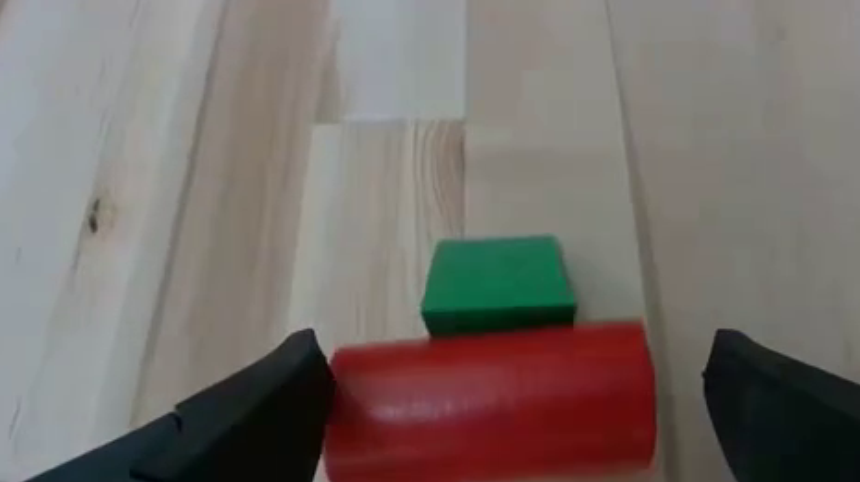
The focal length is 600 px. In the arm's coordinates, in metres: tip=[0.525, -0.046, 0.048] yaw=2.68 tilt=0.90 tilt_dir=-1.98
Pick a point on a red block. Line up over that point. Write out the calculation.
Red block: at (489, 407)
Going straight down, the gripper lands at: (515, 373)
Gap right in the image ≈ -0.005 m
Gap up in the image ≈ -0.006 m
Image right, in the arm's axes = (cos(yaw), sin(yaw)) = (cos(2.68), sin(2.68)) = (-0.895, 0.445)
Image up, in the arm's axes = (-sin(yaw), cos(yaw)) = (-0.445, -0.895)
Move = gap right × image right + gap up × image up = -0.005 × (-0.895, 0.445) + (-0.006) × (-0.445, -0.895) = (0.007, 0.003) m
New position = tip + move = (0.525, -0.046) + (0.007, 0.003) = (0.532, -0.043) m
Length of the move = √(0.007² + 0.003²) = 0.008 m
Lined up already (within 0.02 m)? 0.008 < 0.02, so yes
